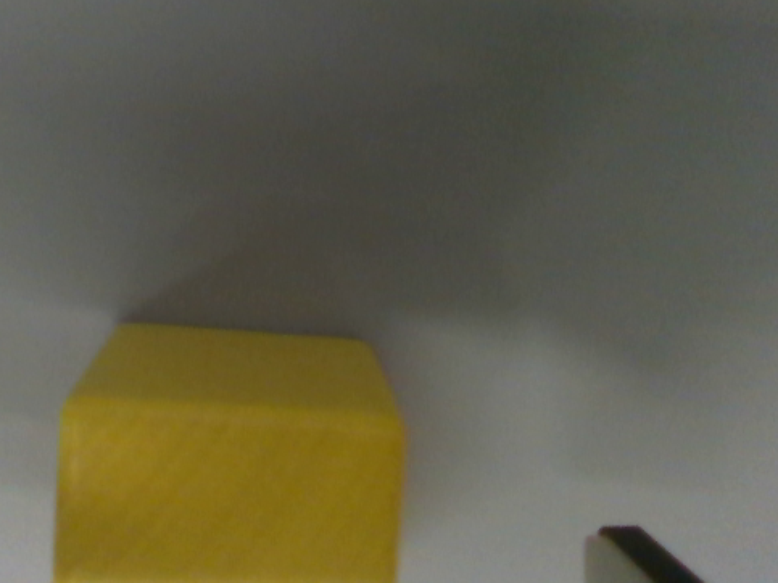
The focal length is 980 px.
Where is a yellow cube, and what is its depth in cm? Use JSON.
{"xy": [231, 463], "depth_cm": 12.5}
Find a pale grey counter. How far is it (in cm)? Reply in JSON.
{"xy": [263, 36], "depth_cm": 16.0}
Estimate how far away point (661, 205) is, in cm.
16.3
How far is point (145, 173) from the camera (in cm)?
16.3
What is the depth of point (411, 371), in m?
0.166
